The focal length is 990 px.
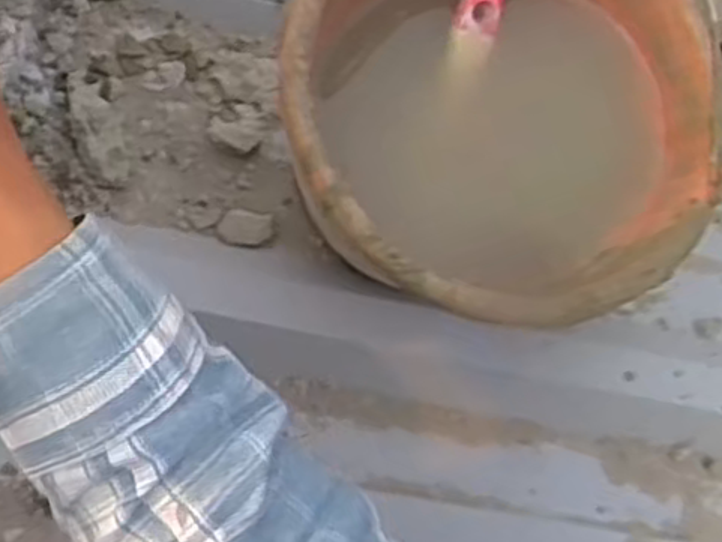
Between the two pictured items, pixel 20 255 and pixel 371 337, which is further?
pixel 371 337

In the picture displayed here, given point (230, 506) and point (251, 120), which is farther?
point (251, 120)

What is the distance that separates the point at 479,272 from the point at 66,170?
25.8cm

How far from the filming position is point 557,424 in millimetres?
662

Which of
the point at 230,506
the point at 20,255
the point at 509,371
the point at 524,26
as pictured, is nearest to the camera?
the point at 20,255

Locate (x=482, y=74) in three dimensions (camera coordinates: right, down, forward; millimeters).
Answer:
(72, -117, 582)

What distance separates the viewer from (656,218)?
1.755ft

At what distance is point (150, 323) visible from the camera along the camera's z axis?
0.986 feet

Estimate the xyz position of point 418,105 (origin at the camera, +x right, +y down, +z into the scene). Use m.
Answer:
(0.034, -0.101, 0.598)

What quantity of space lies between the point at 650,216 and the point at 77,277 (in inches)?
13.80

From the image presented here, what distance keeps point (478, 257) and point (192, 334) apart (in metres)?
0.31

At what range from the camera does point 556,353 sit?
66.3 cm

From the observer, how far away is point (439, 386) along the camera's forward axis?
63.2 centimetres

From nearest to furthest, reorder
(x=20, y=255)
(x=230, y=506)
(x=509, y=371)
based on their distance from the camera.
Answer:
(x=20, y=255) < (x=230, y=506) < (x=509, y=371)

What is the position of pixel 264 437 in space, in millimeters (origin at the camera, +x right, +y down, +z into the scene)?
(-31, 52, 320)

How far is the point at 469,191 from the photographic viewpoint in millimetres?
601

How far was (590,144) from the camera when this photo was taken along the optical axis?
0.57m

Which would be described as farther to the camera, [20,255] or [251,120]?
[251,120]

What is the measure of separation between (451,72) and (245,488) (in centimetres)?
34.1

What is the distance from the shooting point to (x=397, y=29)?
58.4 centimetres

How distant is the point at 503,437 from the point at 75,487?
0.38m

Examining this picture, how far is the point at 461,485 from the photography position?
2.070ft

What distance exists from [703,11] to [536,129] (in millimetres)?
111
